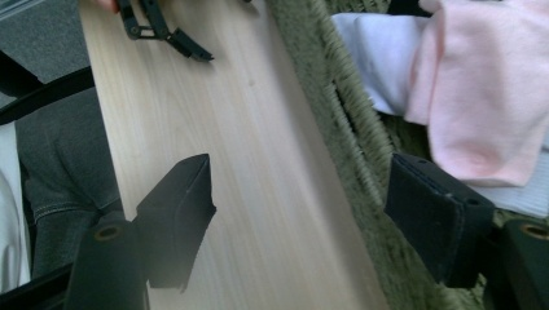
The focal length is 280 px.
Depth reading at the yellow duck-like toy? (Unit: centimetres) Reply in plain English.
I don't see any yellow duck-like toy in this image.

Does the photo show a pink cloth? Return a boolean.
true

